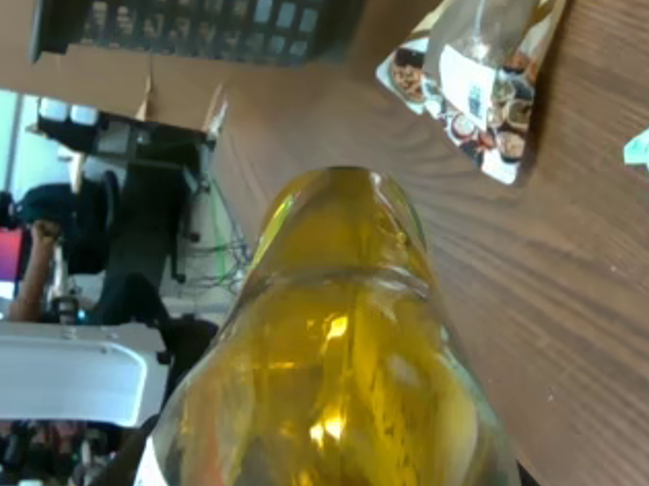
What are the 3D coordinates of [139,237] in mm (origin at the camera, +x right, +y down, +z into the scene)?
(-1151, -36, 4172)

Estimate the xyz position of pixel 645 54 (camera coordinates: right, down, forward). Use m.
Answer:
(0.166, -0.097, 0.335)

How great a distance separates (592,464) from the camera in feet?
1.11

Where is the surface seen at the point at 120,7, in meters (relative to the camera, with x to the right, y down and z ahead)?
(-0.165, -0.192, 0.534)

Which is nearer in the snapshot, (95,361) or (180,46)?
(95,361)

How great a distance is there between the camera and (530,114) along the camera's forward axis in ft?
1.33

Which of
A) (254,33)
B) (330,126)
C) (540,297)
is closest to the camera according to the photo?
(540,297)

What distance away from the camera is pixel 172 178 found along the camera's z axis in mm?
4331

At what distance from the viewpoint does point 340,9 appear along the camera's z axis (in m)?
0.62

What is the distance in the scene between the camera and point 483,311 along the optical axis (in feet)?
1.40

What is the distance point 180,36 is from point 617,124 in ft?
1.22

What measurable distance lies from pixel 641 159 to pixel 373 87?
31.1 centimetres

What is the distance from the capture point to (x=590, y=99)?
0.37 m

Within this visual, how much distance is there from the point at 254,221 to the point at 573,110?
497 mm

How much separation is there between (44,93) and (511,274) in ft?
2.38

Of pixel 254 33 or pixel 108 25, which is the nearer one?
pixel 108 25

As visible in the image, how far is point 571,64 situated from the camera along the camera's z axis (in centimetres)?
38.2

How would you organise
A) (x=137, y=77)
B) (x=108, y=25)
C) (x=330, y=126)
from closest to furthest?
(x=108, y=25), (x=330, y=126), (x=137, y=77)

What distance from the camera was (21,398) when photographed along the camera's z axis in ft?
1.48

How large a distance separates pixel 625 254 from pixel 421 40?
0.22 m

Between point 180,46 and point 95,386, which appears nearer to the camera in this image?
point 95,386

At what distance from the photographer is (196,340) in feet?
1.65

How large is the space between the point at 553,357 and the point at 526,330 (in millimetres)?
25
